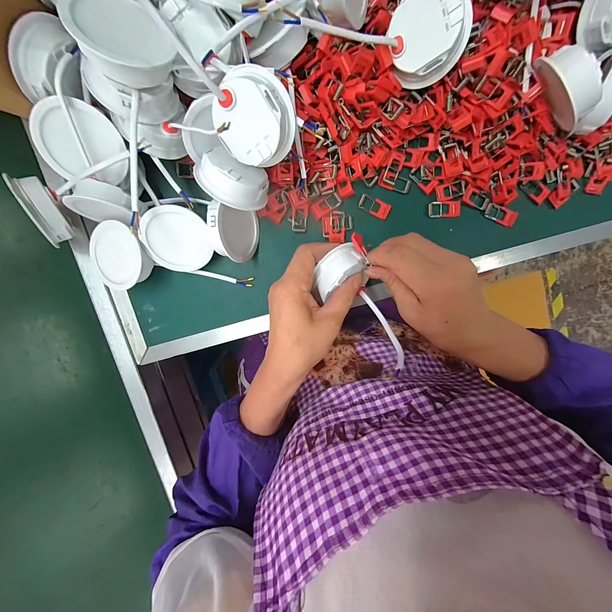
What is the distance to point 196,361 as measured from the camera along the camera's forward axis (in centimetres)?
61.7

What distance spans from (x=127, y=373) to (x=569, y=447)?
425mm

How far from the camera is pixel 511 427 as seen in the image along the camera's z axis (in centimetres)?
18.7

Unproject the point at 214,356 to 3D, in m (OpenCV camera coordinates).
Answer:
(-0.233, 0.128, 0.661)

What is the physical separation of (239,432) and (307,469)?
7.3 cm

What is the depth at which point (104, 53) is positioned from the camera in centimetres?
18.2

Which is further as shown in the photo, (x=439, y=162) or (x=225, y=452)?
(x=439, y=162)

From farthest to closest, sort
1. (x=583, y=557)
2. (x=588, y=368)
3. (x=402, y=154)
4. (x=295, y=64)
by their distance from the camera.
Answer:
(x=402, y=154)
(x=295, y=64)
(x=588, y=368)
(x=583, y=557)

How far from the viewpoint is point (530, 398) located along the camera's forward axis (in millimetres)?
229

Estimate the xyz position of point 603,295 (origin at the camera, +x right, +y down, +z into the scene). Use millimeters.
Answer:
(1275, -43, 1115)

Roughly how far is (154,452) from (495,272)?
1.266 m

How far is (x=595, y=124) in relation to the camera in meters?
0.259

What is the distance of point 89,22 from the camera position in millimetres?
181

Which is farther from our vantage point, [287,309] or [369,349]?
[369,349]

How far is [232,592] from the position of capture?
0.179 meters

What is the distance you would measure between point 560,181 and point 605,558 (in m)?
0.349

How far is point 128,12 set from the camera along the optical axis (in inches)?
7.54

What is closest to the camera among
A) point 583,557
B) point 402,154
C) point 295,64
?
point 583,557

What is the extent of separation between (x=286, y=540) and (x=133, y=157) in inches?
12.39

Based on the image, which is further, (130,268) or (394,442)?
(130,268)

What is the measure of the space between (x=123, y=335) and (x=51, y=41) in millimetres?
272

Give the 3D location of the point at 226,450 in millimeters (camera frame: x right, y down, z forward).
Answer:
(-76, 138, 248)

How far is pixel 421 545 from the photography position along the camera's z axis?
149mm
